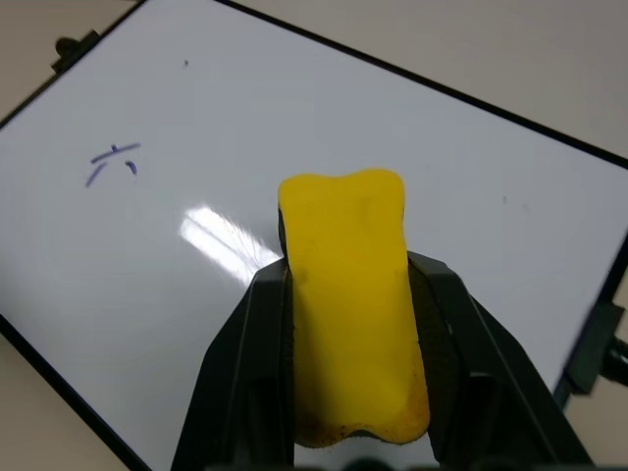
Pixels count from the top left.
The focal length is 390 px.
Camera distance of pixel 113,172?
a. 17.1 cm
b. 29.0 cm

a. 17.1 cm

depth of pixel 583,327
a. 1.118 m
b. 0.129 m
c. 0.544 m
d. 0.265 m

b. 0.129 m

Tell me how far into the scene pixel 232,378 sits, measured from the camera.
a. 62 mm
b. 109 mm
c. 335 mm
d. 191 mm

a. 62 mm

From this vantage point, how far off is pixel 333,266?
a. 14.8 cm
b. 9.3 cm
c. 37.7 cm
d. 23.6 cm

b. 9.3 cm

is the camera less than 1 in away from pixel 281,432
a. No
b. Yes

a. No

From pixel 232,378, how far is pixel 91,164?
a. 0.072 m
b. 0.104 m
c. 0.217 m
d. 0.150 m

d. 0.150 m

